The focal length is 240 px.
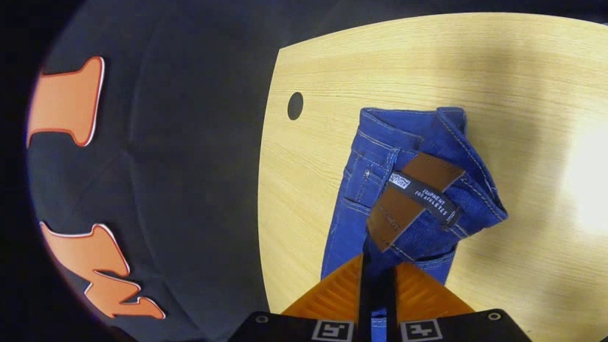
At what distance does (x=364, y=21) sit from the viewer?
0.46 m

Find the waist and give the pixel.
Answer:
[426,196]

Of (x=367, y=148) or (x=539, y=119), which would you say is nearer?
(x=539, y=119)

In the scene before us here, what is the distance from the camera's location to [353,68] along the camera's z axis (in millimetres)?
290

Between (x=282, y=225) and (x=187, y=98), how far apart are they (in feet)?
1.13

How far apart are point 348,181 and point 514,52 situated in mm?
253

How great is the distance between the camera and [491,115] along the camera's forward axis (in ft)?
0.48

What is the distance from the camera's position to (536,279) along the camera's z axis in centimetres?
10.7

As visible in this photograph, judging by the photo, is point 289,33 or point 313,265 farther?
point 289,33

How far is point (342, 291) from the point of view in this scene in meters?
0.10

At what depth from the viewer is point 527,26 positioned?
96 millimetres

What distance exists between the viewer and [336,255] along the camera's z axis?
0.33 metres

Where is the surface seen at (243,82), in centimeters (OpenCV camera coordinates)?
(-14.2, -20.7, 46.6)

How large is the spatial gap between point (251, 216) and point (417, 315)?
1.820 feet

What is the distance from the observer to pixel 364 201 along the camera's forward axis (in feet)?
0.90

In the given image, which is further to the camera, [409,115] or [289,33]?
[289,33]

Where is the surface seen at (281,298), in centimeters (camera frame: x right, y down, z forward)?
(-9.2, 40.7, 58.2)

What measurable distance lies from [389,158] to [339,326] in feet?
0.67
